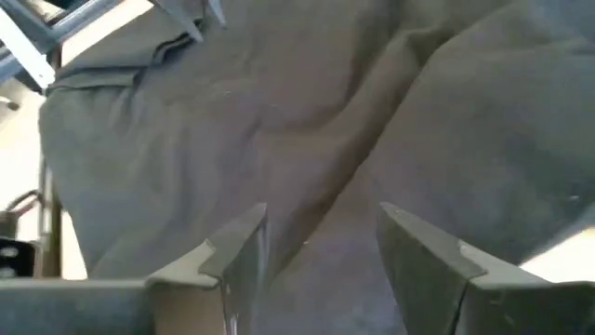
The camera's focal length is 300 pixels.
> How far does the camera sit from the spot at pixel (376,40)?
around 24.3 centimetres
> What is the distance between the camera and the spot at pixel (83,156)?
around 29.7 centimetres
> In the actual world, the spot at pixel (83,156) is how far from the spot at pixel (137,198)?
around 9.3 centimetres
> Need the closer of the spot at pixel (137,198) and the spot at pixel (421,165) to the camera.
the spot at pixel (421,165)
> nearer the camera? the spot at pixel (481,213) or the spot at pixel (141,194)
the spot at pixel (481,213)
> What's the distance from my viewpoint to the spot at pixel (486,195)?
around 15.8 centimetres
